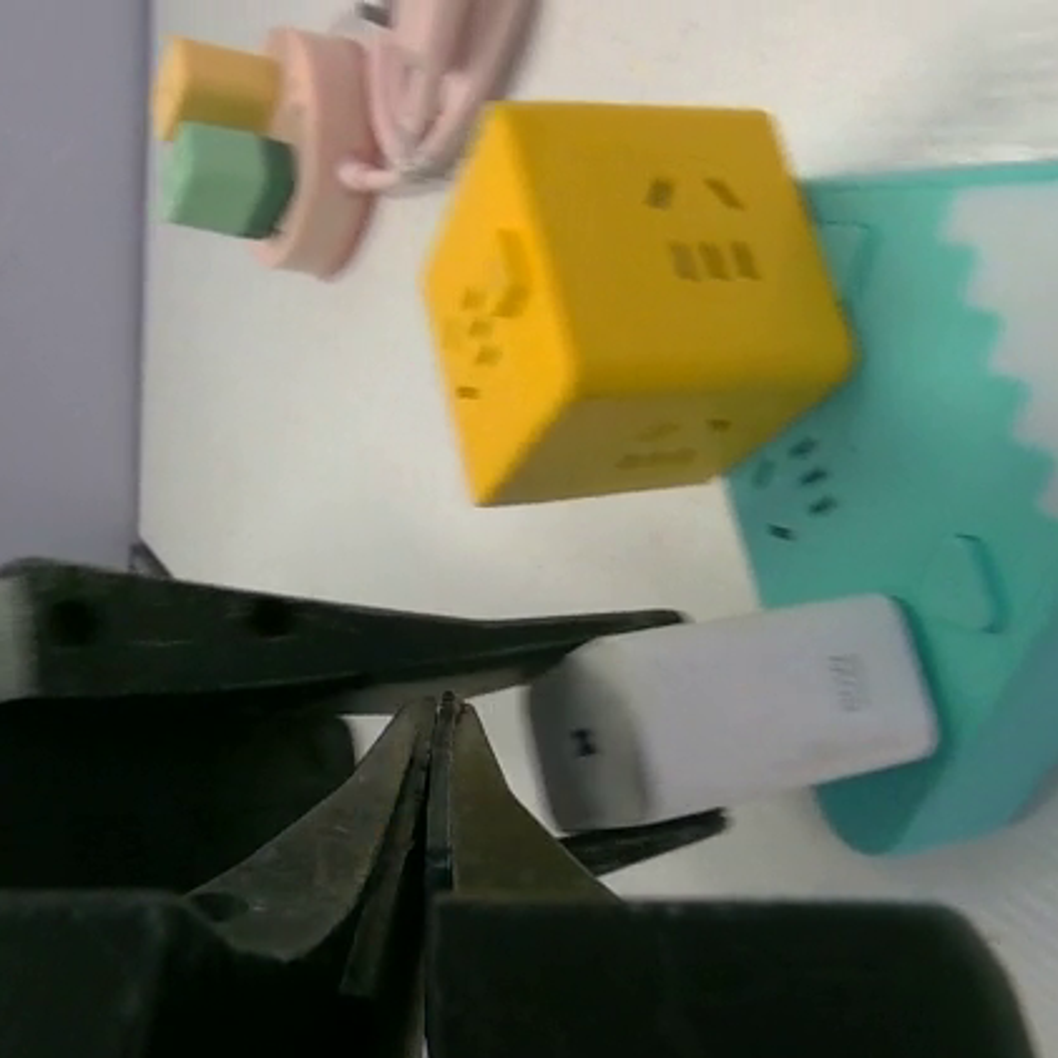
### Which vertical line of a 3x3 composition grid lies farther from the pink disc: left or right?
Right.

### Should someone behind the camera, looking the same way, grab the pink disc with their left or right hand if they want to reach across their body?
Right.

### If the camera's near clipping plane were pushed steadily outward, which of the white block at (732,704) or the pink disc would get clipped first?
The white block.

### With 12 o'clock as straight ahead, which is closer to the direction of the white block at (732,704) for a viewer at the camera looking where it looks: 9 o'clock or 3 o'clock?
3 o'clock.

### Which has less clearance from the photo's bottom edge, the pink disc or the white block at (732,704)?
The white block.

